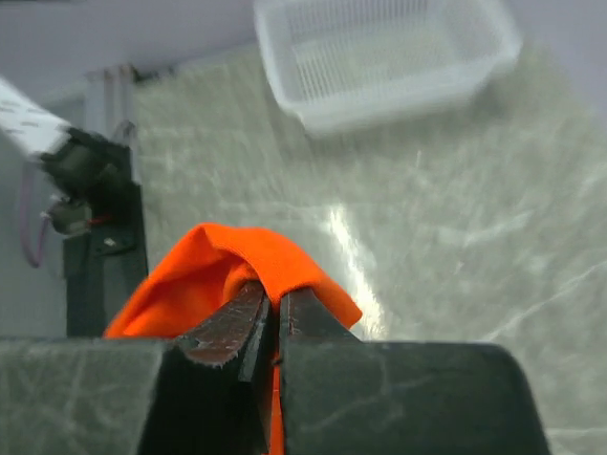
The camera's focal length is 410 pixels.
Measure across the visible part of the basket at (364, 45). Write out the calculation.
Real size ≈ 37.2 cm
Edge pixels: (265, 66), (508, 12)
Apparent size = √((508 - 265)² + (66 - 12)²) = 249 px
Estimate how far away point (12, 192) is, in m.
0.693
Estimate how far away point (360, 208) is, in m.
0.606
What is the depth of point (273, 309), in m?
0.100
